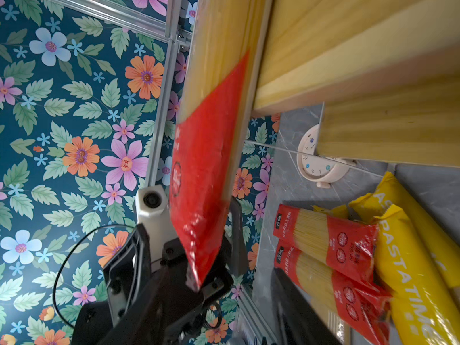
- Is the red-ended packet at (359,303) inside a full-height crop that spans from the image's right edge to the gripper?
- Yes
- If the robot grabbed at the view's centre and missed the red-ended packet at (359,303), on which side of the red-ended packet at (359,303) did that attempt land, right or left?
- Left
